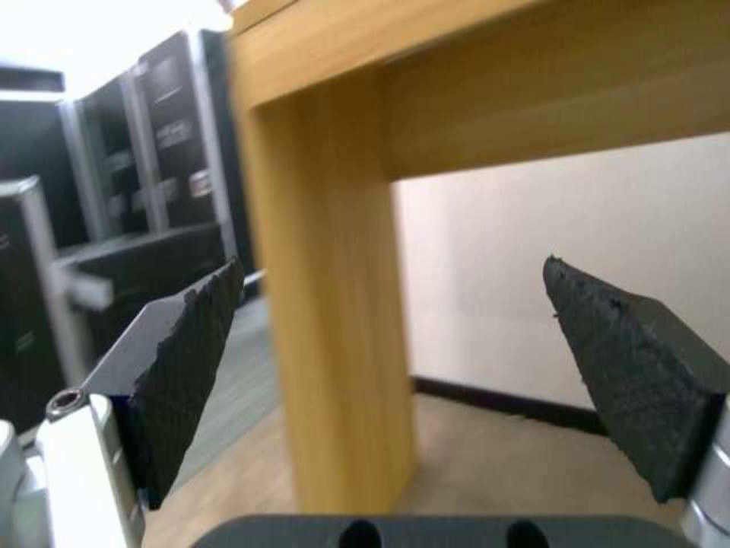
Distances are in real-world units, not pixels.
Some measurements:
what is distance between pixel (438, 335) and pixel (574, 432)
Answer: 418 mm.
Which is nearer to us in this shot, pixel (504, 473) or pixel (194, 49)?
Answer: Pixel (504, 473).
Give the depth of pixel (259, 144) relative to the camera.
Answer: 543 mm.
